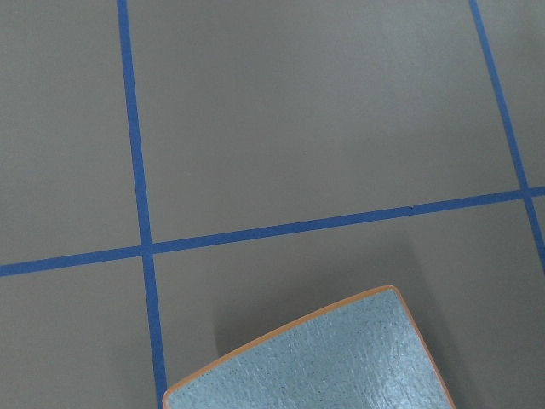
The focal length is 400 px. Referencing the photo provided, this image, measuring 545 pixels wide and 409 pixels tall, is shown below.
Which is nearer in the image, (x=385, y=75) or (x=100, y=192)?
(x=100, y=192)

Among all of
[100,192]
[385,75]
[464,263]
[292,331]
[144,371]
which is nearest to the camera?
[292,331]

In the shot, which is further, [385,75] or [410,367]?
[385,75]

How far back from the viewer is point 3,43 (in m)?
0.398

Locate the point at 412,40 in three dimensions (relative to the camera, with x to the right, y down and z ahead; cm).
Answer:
(16.1, -19.0, 45.3)

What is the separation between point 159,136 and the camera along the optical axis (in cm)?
39.9

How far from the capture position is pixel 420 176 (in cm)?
42.3

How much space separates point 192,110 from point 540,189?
0.389 metres

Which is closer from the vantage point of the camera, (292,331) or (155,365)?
(292,331)

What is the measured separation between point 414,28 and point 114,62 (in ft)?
1.100

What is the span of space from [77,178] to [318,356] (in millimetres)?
278

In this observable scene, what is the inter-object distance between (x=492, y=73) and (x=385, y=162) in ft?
0.576

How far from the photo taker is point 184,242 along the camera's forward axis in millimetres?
383

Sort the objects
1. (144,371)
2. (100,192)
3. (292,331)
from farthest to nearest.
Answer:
(100,192) > (144,371) > (292,331)

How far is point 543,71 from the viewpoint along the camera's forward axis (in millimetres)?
465

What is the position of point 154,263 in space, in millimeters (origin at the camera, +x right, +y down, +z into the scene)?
(-112, 55, 376)

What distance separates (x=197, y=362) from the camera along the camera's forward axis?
0.363m

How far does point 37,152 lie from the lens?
38.2 cm

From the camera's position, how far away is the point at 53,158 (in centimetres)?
38.3

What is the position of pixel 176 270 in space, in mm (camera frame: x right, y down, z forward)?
(-91, 61, 377)

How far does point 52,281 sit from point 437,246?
37.7 centimetres

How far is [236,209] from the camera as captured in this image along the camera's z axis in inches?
15.52

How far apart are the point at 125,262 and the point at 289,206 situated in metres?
0.166
